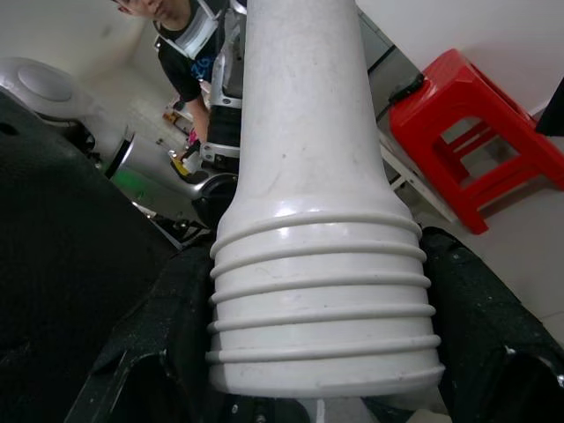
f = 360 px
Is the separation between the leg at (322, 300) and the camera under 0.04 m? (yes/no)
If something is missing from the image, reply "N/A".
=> no
